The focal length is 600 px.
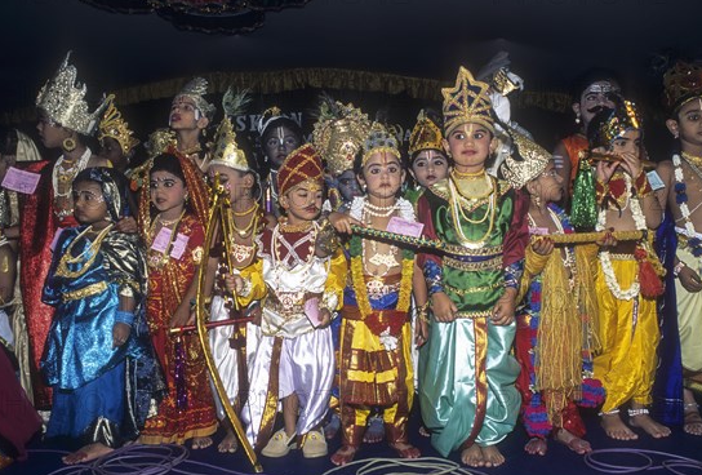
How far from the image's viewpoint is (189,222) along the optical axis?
3.80 meters

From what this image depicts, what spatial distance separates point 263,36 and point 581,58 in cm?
386

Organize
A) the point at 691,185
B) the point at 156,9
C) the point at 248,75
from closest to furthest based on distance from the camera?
the point at 691,185 → the point at 156,9 → the point at 248,75

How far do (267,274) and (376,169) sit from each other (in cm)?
89

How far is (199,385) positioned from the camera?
381 cm

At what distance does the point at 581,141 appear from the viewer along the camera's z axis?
4515mm

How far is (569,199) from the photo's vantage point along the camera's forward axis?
4.39 m

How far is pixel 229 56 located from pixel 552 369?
18.6 ft

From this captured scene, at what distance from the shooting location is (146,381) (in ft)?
12.1

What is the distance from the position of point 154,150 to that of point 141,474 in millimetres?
2565

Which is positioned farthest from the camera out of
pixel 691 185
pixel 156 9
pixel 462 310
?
pixel 156 9

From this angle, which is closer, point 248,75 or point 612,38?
point 612,38

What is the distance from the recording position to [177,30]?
658cm

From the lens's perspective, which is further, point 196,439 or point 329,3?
point 329,3

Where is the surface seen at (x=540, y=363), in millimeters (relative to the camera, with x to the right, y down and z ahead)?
(1120, 745, 3550)

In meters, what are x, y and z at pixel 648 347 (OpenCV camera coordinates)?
(1.84, 0.68, 3.70)

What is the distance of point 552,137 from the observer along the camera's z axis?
8269 millimetres

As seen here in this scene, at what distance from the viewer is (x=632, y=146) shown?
12.2 ft

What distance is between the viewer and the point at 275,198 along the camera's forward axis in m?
4.72

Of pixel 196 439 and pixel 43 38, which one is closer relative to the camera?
pixel 196 439

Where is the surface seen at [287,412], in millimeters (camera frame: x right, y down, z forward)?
(-386, 1058, 3653)

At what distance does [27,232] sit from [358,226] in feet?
8.16

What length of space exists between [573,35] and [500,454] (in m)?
5.04
